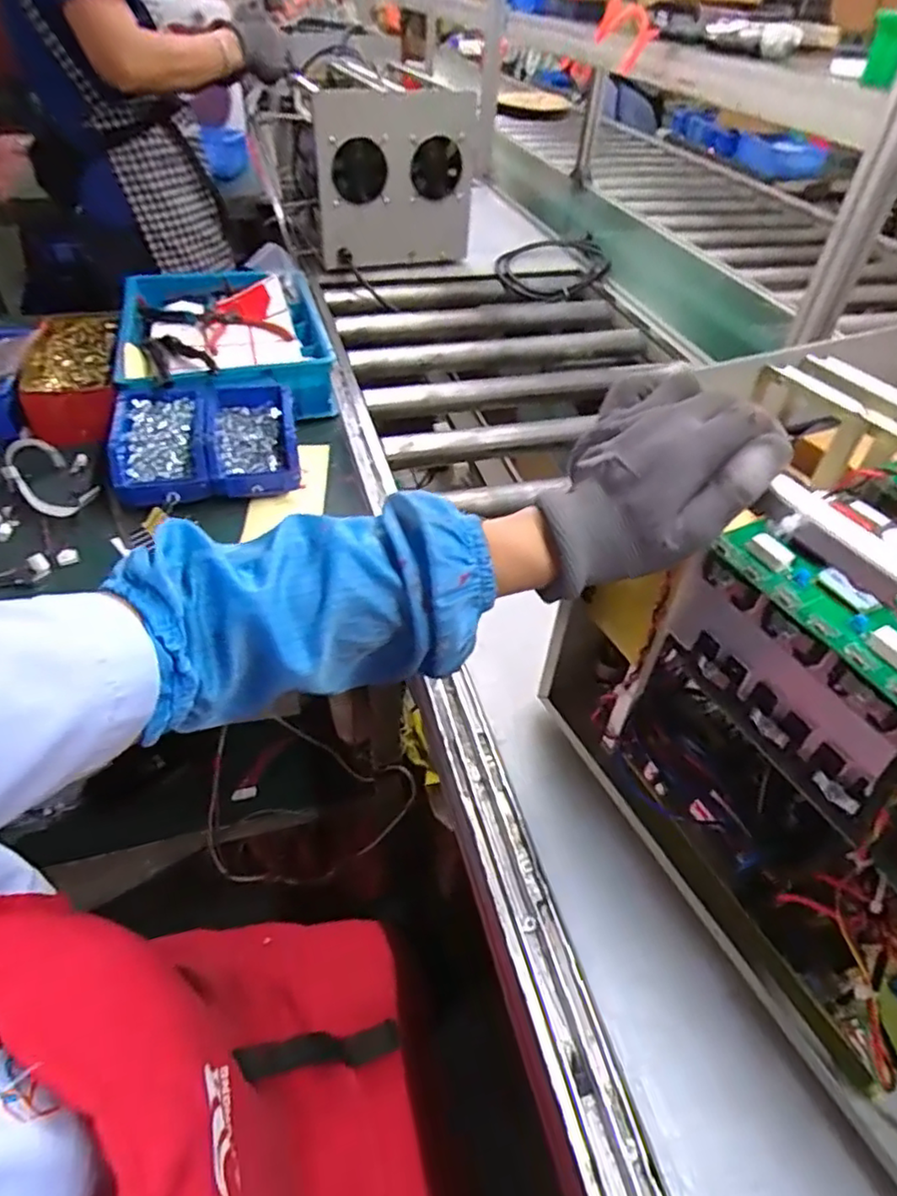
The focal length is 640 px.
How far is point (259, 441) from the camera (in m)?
0.760
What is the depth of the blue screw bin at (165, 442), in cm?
76.5
